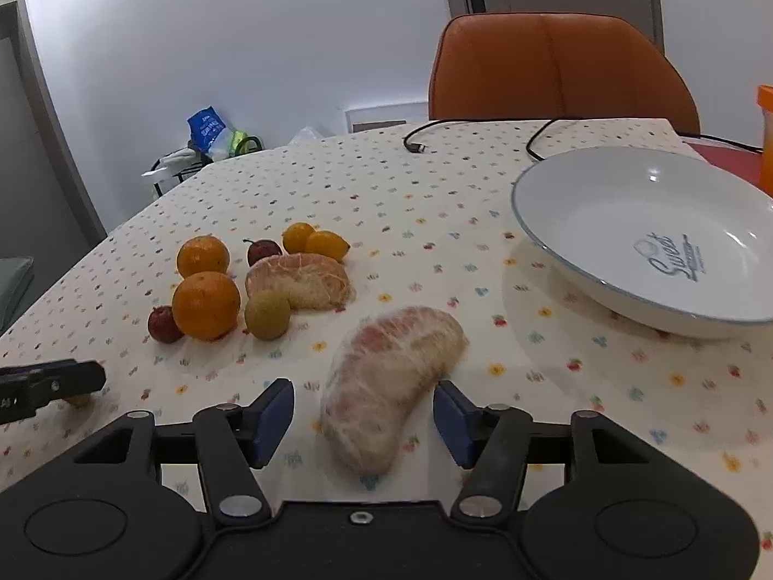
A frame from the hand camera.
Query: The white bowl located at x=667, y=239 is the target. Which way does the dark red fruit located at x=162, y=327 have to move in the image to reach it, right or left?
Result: right
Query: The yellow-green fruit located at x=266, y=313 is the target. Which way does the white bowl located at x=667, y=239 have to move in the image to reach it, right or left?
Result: left
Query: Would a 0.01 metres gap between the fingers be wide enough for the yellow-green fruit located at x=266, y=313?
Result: no
